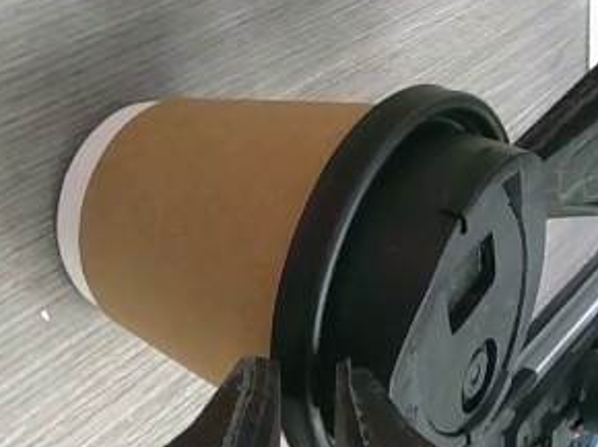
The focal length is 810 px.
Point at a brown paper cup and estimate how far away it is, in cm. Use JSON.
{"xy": [184, 198], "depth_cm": 17.6}
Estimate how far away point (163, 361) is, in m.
0.254
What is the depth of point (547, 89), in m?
0.411
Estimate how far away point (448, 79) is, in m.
0.338
